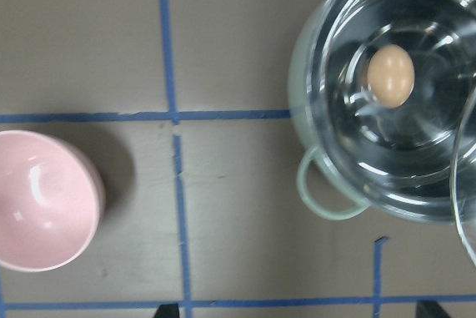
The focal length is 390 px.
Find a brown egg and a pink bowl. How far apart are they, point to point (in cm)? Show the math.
Brown egg: at (391, 69), depth ≈ 35.5 cm
Pink bowl: at (50, 194), depth ≈ 45.3 cm
Offset across the image ≈ 38.9 cm
Depth offset = 45.3 - 35.5 = 9.8 cm
Distance = √(offset across the image² + depth offset²) = √(38.9² + 9.8²) = 40.1 cm
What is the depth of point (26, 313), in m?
0.490
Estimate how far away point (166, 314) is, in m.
0.135
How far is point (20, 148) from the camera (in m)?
0.421
